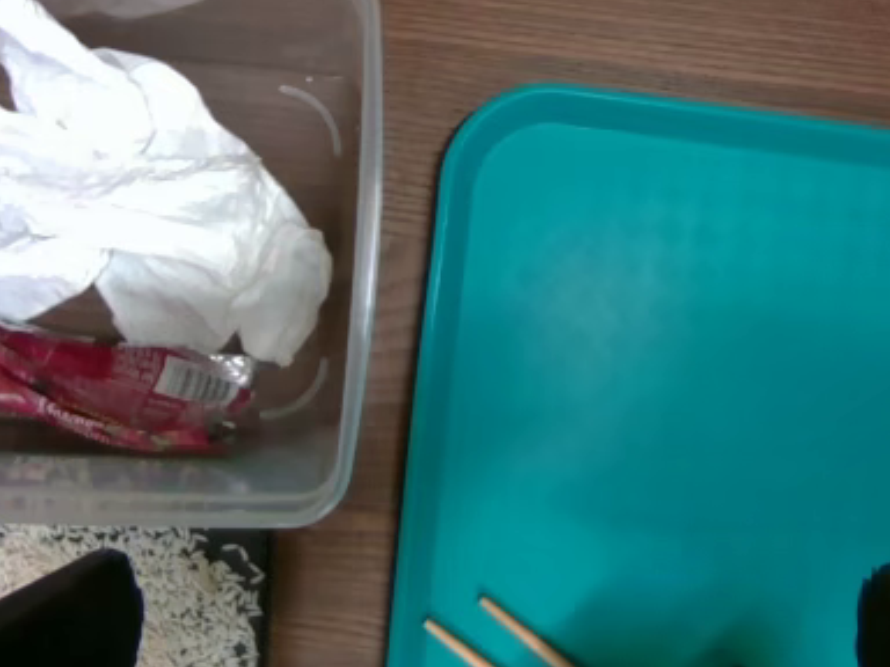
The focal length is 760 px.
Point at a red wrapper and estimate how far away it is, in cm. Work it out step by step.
Location: (142, 397)
Edges: (73, 432), (89, 340)
Size in the image = sqrt((89 - 73)**2 + (432 - 340)**2) = 93 px
Real size ~ 3.8 cm
Depth = focal length * real size / size in the image = 760 * 3.8 / 93 = 31.1 cm
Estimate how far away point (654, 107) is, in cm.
33.2
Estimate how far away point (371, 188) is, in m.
0.24
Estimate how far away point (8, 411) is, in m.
0.29
